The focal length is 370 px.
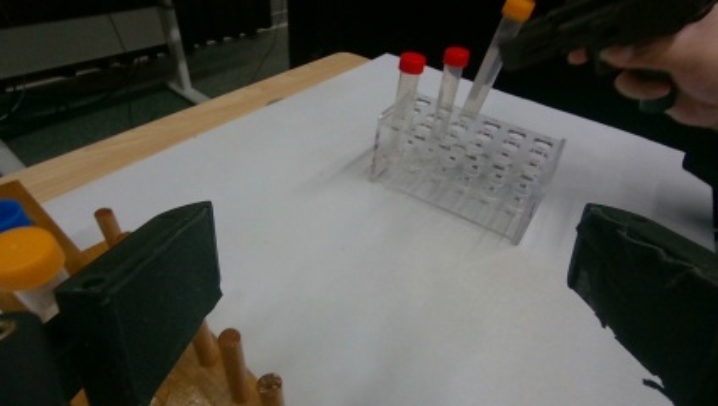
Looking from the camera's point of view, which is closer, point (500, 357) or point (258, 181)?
point (500, 357)

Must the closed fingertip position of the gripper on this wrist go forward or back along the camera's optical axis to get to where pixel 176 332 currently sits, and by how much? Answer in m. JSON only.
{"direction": "back", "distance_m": 0.040}

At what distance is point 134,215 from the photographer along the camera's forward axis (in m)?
0.31

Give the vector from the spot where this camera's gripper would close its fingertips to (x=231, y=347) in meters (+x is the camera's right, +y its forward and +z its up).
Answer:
(-0.066, 0.046, -0.056)

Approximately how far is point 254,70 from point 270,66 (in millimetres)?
102

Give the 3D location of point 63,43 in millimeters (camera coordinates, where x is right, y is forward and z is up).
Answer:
(-1067, 1320, 581)

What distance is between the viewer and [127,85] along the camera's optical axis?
176.4 centimetres

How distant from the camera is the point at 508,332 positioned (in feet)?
0.85

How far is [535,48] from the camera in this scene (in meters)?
0.28

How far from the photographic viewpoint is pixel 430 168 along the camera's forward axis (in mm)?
336

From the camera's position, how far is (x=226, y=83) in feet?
6.13

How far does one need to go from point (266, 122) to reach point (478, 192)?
265 mm

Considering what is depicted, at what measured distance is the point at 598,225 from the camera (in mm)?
78

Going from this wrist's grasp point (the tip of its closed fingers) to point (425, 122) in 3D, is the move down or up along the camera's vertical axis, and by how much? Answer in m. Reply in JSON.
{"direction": "up", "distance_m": 0.081}

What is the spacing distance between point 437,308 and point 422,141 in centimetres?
14.3

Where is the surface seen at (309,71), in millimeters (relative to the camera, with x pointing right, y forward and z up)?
(-83, 622, 223)

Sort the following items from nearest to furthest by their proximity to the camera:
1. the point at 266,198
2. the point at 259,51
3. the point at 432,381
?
the point at 432,381, the point at 266,198, the point at 259,51

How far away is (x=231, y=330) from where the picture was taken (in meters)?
0.16

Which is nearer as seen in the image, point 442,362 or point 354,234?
point 442,362

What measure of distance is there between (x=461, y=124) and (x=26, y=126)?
1.80 metres

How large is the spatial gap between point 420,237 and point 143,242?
0.27 m

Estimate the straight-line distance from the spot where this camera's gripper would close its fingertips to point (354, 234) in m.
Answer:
0.21

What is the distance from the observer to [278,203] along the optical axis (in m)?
0.34

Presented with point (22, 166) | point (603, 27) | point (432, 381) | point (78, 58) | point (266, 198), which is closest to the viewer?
point (432, 381)

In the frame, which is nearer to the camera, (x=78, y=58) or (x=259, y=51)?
(x=78, y=58)

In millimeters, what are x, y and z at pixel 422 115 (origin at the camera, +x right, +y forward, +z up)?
(61, 348, 83)

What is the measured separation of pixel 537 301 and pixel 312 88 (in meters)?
0.40
